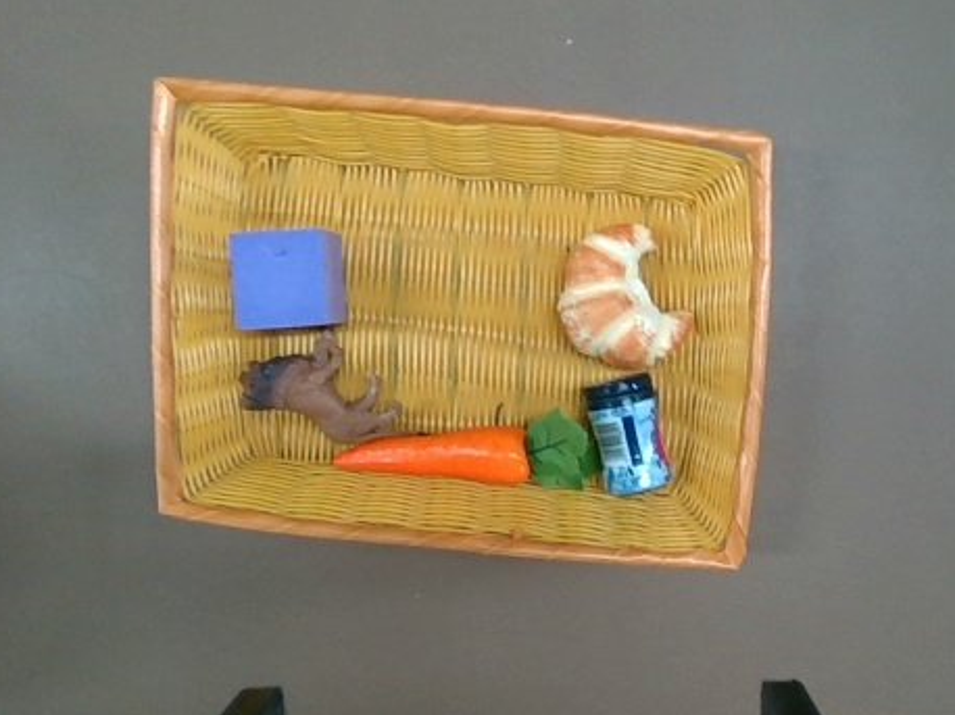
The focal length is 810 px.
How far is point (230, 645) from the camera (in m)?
0.61
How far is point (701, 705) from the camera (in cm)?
62.1
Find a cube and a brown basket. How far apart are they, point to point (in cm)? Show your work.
Cube: at (290, 267), depth ≈ 52.0 cm
Brown basket: at (457, 201), depth ≈ 57.7 cm
Difference across the image ≈ 11.5 cm
Depth difference = 57.7 − 52.0 = 5.7 cm
Total distance = √(difference across the image² + depth difference²) = √(11.5² + 5.7²) = 12.8 cm
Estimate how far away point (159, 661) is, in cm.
61.0
